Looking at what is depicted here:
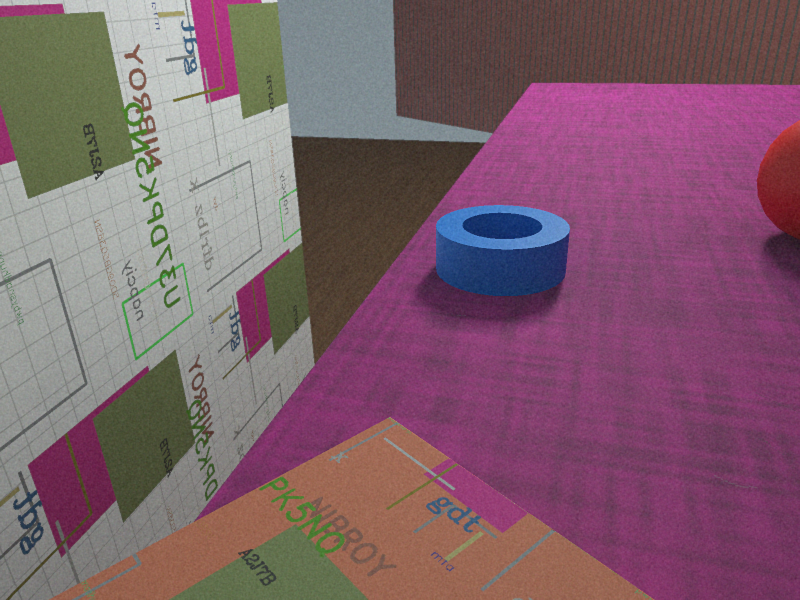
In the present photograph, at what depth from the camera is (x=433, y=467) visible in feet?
0.364

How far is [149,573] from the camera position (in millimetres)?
92

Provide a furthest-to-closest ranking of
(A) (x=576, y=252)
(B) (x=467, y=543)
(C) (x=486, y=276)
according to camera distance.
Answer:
(A) (x=576, y=252) > (C) (x=486, y=276) > (B) (x=467, y=543)

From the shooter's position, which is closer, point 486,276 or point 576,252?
point 486,276

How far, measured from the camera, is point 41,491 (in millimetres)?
530

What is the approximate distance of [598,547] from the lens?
0.433 ft

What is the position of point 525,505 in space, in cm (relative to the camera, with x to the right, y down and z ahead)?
(2.8, 4.6, 14.3)

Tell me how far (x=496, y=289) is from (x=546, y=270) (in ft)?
0.067

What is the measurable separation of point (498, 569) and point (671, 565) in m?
0.056

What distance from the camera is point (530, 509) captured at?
142 mm

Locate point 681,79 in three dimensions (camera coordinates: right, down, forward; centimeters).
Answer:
(160.8, -125.9, 362.7)

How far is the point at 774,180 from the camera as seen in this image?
26.7 centimetres

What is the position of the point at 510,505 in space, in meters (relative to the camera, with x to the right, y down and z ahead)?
(0.018, 0.033, 0.102)

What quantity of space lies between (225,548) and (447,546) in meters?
0.034

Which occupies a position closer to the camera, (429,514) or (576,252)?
(429,514)

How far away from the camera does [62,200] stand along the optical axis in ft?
1.709

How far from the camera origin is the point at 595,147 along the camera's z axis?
456mm

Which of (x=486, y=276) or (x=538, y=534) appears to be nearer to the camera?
(x=538, y=534)

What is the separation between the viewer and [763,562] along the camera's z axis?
0.127 m

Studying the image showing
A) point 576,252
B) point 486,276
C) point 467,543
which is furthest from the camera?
point 576,252

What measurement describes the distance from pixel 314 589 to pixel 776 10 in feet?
12.813

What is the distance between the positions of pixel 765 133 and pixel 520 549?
494mm

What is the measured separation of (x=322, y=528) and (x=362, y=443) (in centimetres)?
2.1
